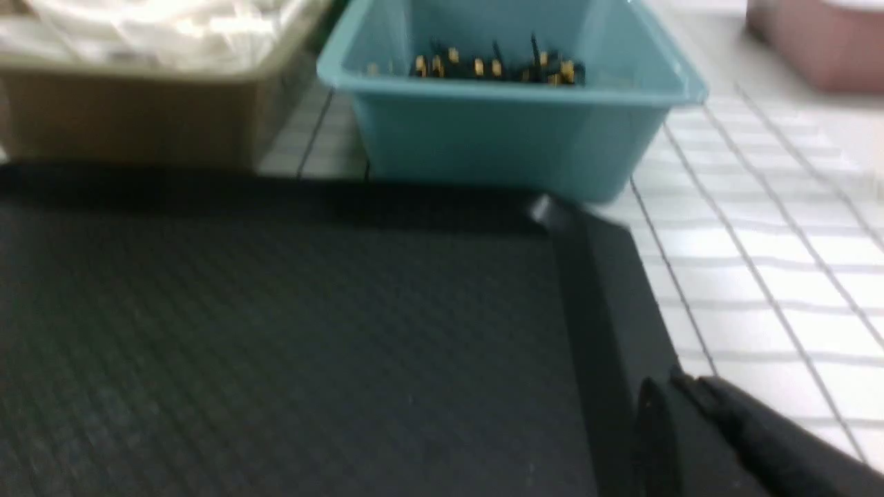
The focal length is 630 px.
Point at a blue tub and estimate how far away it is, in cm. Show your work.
Pixel: (556, 140)
Edge pixels: (353, 101), (702, 101)
Size in the image = 702 − 353 = 349 px
Real size ≈ 20.4 cm
Depth = focal length × real size ÷ size in the image = 630 × 20.4 ÷ 349 = 36.8 cm
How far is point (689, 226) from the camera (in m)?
0.42
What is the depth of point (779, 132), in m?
0.55
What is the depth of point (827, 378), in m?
0.32
